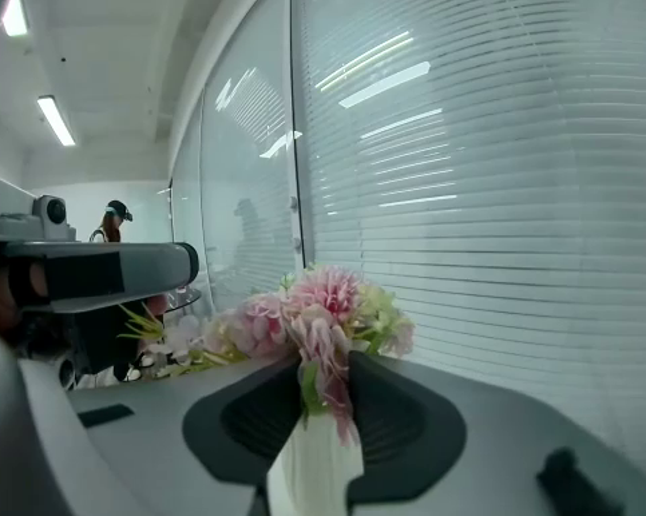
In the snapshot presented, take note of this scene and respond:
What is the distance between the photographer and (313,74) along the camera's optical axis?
431mm

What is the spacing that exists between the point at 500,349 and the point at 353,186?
407 mm

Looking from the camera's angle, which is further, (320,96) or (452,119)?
(320,96)

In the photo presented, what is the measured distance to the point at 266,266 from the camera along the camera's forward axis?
27.25 inches

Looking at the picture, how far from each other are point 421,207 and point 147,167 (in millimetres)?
4660

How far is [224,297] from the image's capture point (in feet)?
3.712

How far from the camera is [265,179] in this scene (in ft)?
2.069

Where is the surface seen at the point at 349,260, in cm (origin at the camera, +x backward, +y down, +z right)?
(-44.9, 0.5, 6.0)

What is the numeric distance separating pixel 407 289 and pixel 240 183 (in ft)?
2.472

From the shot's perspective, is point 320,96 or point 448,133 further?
point 320,96

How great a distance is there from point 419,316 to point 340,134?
0.417m

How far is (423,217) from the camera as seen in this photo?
319mm

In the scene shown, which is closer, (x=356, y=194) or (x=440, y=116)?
(x=440, y=116)

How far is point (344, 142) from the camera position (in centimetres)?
40.8

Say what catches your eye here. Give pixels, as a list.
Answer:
- blooms (318, 301)

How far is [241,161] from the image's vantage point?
2.463 feet

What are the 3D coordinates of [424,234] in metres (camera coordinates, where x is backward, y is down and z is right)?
(-0.322, -0.039, 0.173)

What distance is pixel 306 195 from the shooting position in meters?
0.510
